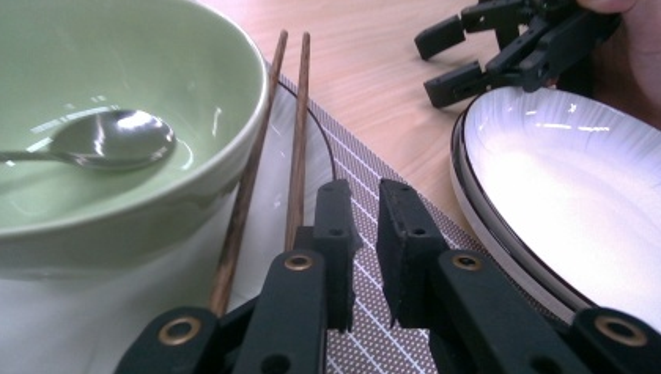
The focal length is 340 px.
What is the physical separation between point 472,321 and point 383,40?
31.3cm

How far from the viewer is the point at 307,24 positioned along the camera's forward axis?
1.022 feet

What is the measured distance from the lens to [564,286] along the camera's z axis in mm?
127

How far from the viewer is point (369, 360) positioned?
13.5 centimetres

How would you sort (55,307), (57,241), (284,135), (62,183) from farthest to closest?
(284,135) → (62,183) → (55,307) → (57,241)

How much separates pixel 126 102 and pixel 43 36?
3.8 centimetres

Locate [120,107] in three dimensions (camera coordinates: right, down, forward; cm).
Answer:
(-10.2, -3.8, 16.4)

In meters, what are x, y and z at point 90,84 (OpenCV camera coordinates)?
(-0.109, -0.047, 0.154)

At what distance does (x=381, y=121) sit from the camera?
238 millimetres

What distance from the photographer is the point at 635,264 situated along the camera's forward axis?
18.7 cm

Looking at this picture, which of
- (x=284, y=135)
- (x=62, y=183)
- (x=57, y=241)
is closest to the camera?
(x=57, y=241)

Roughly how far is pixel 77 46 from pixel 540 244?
0.243 metres

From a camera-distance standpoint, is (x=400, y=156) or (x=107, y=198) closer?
(x=107, y=198)

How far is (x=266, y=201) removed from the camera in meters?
0.174

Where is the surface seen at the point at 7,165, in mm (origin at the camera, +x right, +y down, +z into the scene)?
(-131, -9, 137)

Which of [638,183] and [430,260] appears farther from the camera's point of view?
[638,183]

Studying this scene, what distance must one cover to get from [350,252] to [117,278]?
107 mm

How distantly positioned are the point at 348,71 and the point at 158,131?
0.161 meters

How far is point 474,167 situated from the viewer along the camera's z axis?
195 millimetres

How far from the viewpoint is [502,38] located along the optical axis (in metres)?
0.282

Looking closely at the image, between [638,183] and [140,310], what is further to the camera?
[638,183]

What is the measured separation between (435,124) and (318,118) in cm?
8.7

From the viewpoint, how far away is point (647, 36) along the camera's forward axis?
218 millimetres
